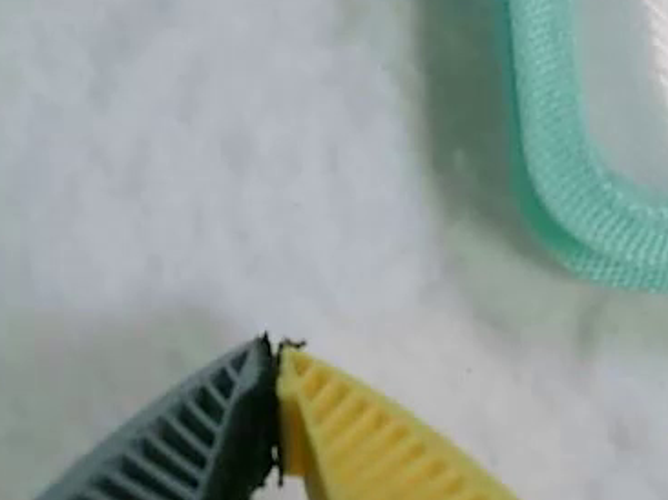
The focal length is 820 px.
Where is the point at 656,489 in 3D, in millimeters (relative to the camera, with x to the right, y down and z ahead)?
(68, 50, 176)

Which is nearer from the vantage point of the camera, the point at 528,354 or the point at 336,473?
the point at 336,473

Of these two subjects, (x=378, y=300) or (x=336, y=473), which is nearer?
(x=336, y=473)

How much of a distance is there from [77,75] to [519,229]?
105mm

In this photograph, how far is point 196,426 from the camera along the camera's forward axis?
4.52 inches

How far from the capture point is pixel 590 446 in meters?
0.178

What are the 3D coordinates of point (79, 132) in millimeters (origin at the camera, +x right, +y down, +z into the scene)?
(-57, -27, 185)

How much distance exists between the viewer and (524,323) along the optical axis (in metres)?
0.180

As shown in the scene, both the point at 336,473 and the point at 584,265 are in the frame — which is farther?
the point at 584,265

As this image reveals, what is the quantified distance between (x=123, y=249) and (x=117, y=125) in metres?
0.028

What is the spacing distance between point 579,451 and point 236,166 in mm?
96

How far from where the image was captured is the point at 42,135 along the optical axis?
0.185 m

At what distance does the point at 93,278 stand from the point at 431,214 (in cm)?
7.5

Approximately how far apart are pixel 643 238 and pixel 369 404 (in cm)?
7.8

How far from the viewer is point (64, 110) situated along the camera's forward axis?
0.186 m

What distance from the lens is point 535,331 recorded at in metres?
0.180

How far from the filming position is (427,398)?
17.8 centimetres

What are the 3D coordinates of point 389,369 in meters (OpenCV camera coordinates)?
(0.012, 0.026, 0.178)

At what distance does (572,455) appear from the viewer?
178 mm

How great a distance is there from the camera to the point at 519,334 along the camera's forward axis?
180mm
